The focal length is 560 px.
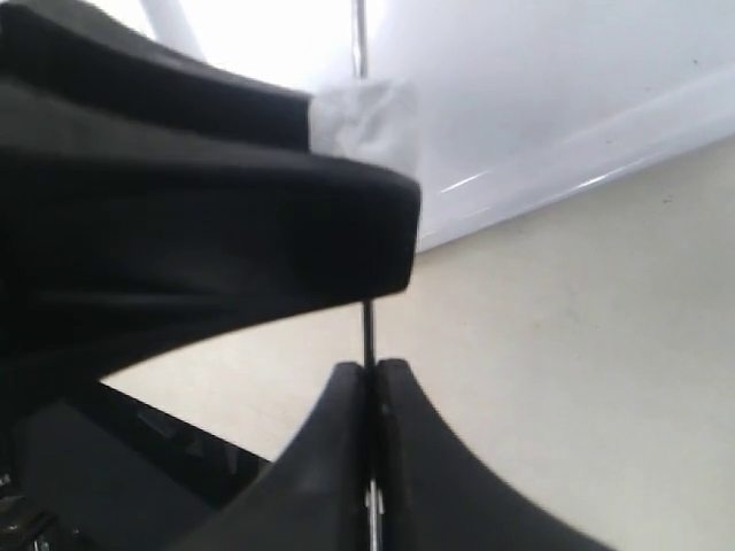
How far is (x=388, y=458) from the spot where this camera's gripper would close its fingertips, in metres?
0.04

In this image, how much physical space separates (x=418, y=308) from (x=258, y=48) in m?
0.12

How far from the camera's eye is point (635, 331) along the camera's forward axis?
0.639 ft

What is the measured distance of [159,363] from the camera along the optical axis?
309 millimetres

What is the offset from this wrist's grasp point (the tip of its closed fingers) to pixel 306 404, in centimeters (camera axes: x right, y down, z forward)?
(-3.0, 3.9, 15.0)

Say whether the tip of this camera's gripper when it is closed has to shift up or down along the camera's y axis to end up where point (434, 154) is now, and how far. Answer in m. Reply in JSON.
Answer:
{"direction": "up", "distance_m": 0.070}

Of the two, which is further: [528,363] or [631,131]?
[528,363]

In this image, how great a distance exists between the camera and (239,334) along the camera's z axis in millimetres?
278

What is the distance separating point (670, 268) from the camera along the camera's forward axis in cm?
18.5

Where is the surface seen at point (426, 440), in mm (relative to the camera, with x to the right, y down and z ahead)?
(9, 28, 84)

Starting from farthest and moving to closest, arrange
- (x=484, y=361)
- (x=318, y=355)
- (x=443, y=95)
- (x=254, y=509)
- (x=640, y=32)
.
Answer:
(x=318, y=355)
(x=484, y=361)
(x=443, y=95)
(x=640, y=32)
(x=254, y=509)

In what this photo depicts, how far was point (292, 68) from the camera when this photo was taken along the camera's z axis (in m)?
0.23

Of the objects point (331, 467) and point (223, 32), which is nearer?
point (331, 467)

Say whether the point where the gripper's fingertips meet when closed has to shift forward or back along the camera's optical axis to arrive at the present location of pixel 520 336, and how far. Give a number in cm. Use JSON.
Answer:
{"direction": "forward", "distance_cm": 9.4}

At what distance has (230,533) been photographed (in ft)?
0.20

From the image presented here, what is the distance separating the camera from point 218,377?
0.957ft

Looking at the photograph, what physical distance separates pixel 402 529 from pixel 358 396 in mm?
37

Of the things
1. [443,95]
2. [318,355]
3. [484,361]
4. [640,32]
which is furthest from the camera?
[318,355]

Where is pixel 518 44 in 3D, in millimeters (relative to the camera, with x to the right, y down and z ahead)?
(50, -68, 187)

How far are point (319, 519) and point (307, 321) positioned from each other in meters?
0.19

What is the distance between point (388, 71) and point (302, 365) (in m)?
0.14

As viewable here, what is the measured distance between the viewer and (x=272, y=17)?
0.738 ft

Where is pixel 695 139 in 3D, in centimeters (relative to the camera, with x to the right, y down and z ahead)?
(9.8, -3.4, 17.1)

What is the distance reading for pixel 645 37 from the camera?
0.560ft

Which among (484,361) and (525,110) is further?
(484,361)

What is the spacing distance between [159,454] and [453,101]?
1.018 ft

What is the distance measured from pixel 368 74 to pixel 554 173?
0.08 m
